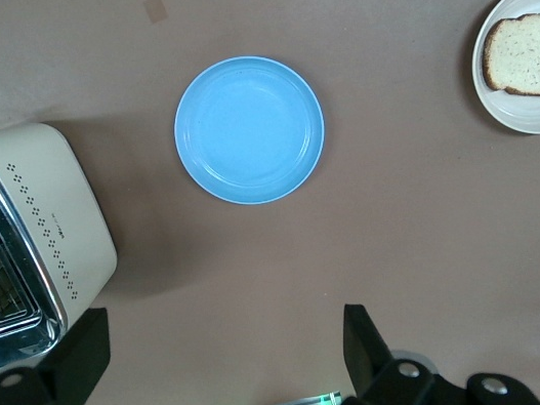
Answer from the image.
Would the toaster get closer to the centre if the camera's view shifted left?

Yes

To slide the toaster to the horizontal centre of the photo, which way should it move, right or left?

Right

